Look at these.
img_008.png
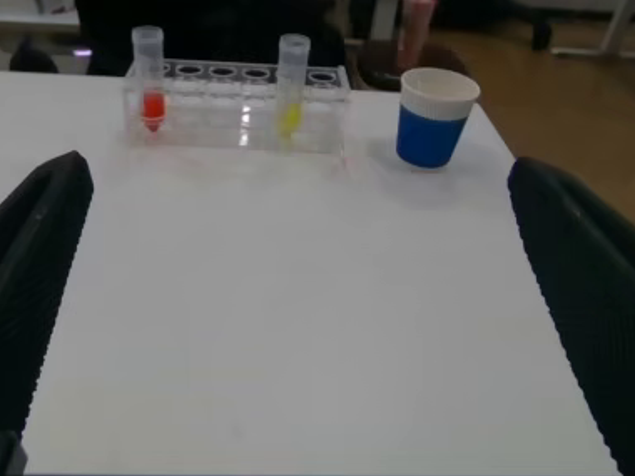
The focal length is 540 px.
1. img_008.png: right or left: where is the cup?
right
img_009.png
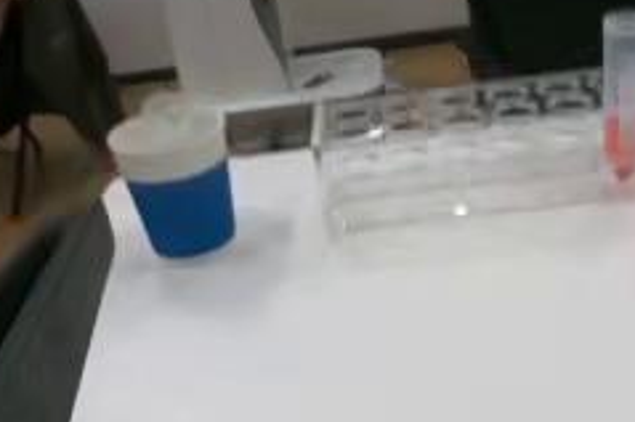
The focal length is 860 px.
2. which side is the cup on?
left
